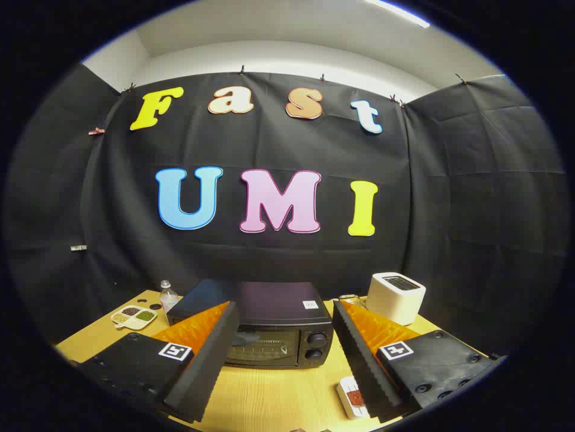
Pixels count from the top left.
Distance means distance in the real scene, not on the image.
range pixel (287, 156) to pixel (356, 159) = 38.5 cm
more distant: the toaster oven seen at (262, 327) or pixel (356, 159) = pixel (356, 159)
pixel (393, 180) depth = 102.3 cm
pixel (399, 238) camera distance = 100.6 cm
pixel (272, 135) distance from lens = 91.3 cm
